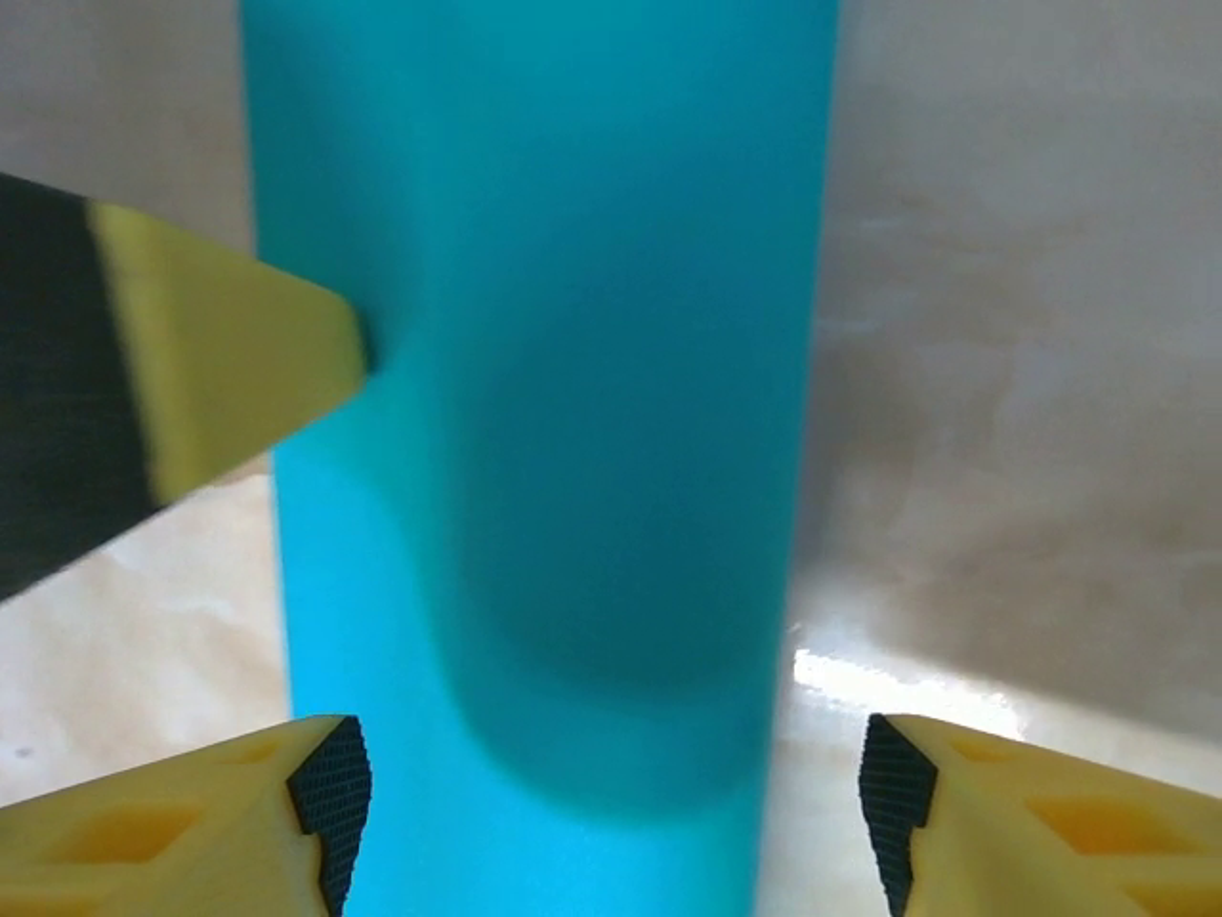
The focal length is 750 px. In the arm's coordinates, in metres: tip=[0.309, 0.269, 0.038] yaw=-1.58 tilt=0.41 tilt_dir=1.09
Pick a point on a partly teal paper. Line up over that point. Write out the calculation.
Partly teal paper: at (558, 199)
Spot straight below the gripper: (675, 651)
Error right in the image ≈ -0.019 m
Error up in the image ≈ 0.067 m
Image right, in the arm's axes = (cos(yaw), sin(yaw)) = (cos(-1.58), sin(-1.58)) = (-0.009, -1.000)
Image up, in the arm's axes = (-sin(yaw), cos(yaw)) = (1.000, -0.009)
Move = error right · image right + error up · image up = -0.019 · (-0.009, -1.000) + 0.067 · (1.000, -0.009) = (0.067, 0.018) m
Target = tip + move = (0.309, 0.269) + (0.067, 0.018) = (0.376, 0.287) m
Length of the move = √(0.067² + 0.018²) = 0.069 m
Lined up before moving (within 0.02 m)? 0.069 ≥ 0.02, so no
